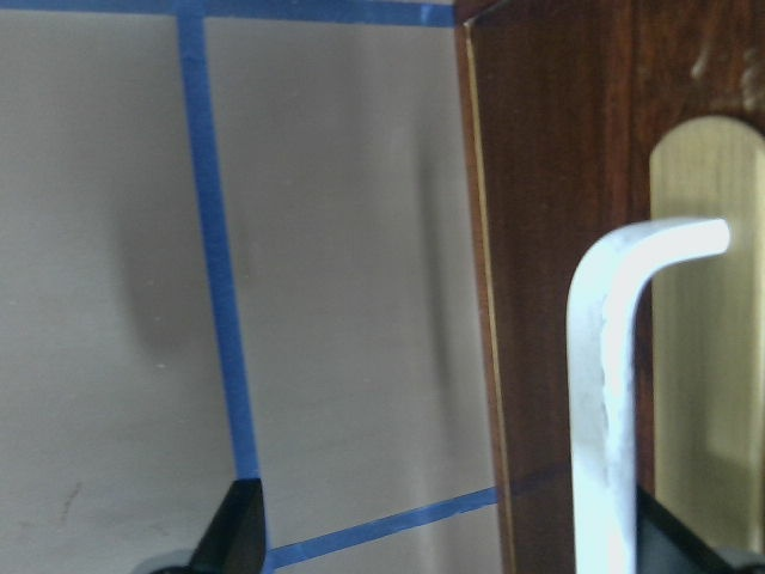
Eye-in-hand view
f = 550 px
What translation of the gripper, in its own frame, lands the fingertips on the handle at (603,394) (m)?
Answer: right by 0.036 metres, then up by 0.038 metres, then back by 0.032 metres
